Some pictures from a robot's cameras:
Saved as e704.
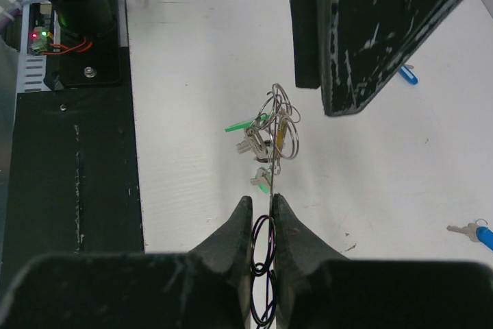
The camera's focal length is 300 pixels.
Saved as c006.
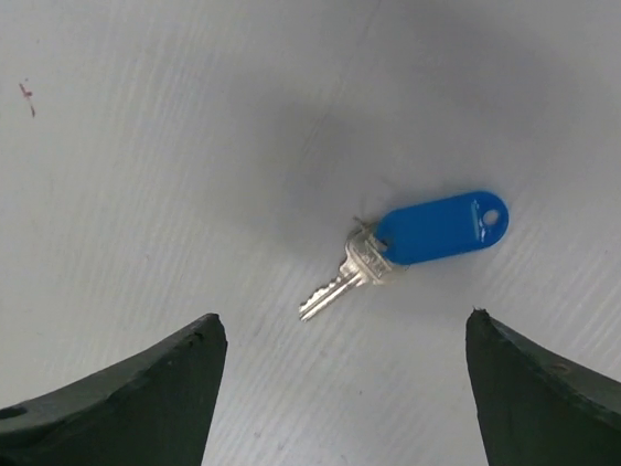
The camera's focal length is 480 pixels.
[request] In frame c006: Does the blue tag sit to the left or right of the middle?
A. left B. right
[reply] B
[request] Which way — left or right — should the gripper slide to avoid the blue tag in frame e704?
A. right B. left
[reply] B
